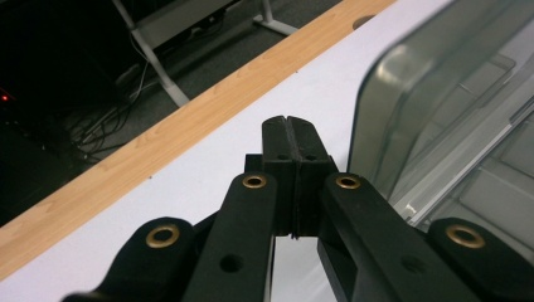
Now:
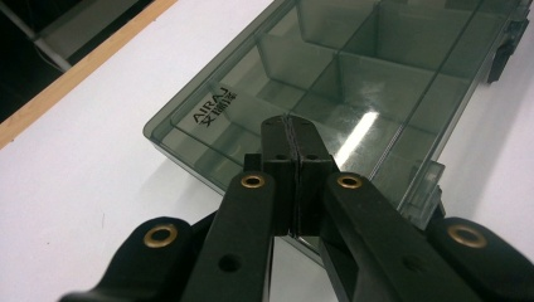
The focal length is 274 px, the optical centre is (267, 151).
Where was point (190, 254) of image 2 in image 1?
on the gripper
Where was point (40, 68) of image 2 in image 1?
[129, 54]
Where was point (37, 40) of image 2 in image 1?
[133, 30]
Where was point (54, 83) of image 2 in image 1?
[180, 111]
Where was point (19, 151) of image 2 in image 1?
[158, 194]
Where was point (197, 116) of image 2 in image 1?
hidden
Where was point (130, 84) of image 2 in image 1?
hidden
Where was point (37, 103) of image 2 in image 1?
[163, 130]
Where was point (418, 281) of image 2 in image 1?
on the gripper
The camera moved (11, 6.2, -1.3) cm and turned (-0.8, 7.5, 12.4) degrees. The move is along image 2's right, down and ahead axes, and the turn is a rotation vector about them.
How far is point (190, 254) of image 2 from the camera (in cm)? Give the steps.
Match in image 1: it moves with the camera, so can't triangulate
Estimated depth ~ 6.1 cm
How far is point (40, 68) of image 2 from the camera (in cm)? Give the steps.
Match in image 1: (129, 54)
Lens distortion: small
Corrected for the turn = (129, 54) rotated by (0.8, -7.5, -12.4) degrees = (60, 80)
Disparity in x = 60 - 40 = 20 px
Pixels from centre = 60 - 267 = -207 px
Depth = (focal length * move right - pixels from centre * move ahead) / disparity = (274 * 11 - (-207) * (-1.3)) / 20 = (3014 - 269.1) / 20 = 2744.9 / 20 = 137.2 cm
